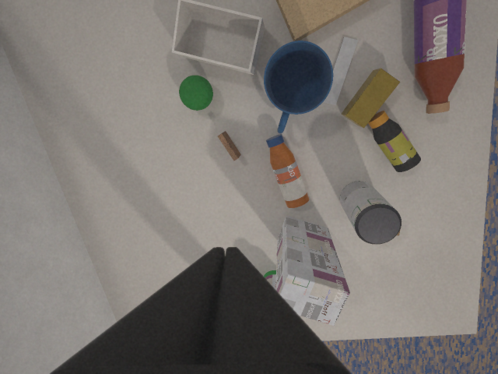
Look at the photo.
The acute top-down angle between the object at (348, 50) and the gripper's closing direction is 75°.
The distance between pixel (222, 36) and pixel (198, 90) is 10.5 cm.
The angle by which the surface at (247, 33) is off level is 0°.
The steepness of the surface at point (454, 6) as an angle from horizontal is 8°.
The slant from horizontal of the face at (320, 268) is 90°.
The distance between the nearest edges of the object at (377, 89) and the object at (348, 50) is 1.6 cm.
